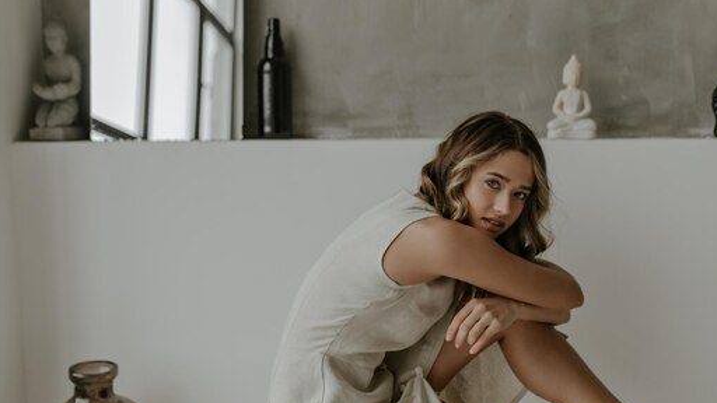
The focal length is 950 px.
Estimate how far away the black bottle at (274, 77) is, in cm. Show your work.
Edges: (272, 17), (275, 138)
True span ≈ 27.8 cm
Span in pixels = sqrt((275 - 272)^2 + (138 - 17)^2) = 121 px
Distance = focal length * true span / span in pixels = 950 * 27.8 / 121 = 218.3 cm
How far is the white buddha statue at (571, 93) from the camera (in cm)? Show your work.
Edges: (573, 53), (571, 139)
True span ≈ 18.7 cm
Span in pixels = sqrt((573 - 571)^2 + (139 - 53)^2) = 86 px
Distance = focal length * true span / span in pixels = 950 * 18.7 / 86 = 206.6 cm
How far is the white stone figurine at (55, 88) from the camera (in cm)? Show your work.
Edges: (56, 22), (55, 141)
True span ≈ 26.9 cm
Span in pixels = sqrt((56 - 55)^2 + (141 - 22)^2) = 119 px
Distance = focal length * true span / span in pixels = 950 * 26.9 / 119 = 214.7 cm
